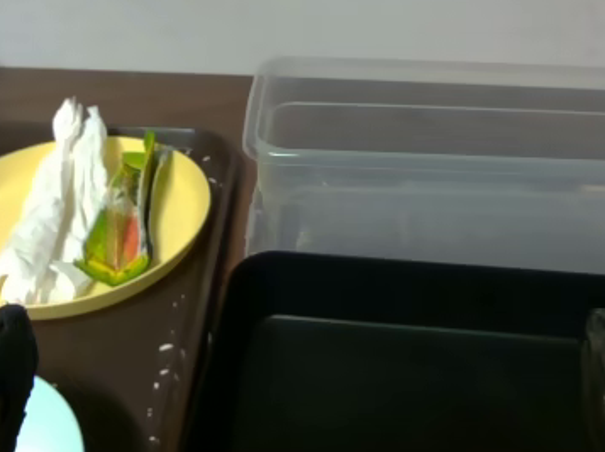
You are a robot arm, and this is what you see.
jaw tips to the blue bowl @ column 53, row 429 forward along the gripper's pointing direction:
7.8 centimetres
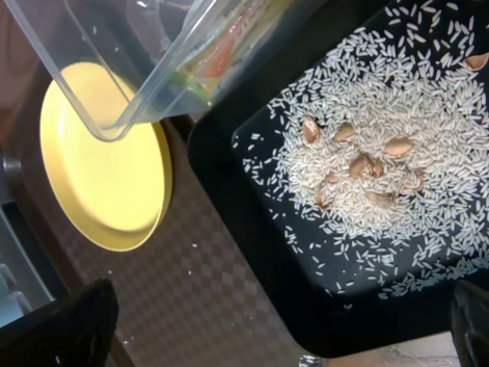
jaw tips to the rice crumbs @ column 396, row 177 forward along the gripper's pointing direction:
12.5 centimetres
